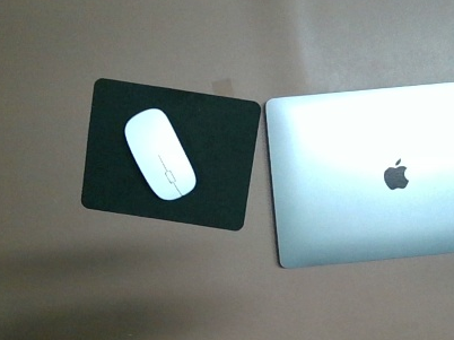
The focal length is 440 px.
1. Along its longest axis, how long is the white mouse at [150, 136]?
Approx. 11.0 cm.
2. gripper aperture needed for the white mouse at [150, 136]?
Approx. 5.6 cm.
3. The white mouse at [150, 136] is how far from the camera?
Approx. 51.7 cm.
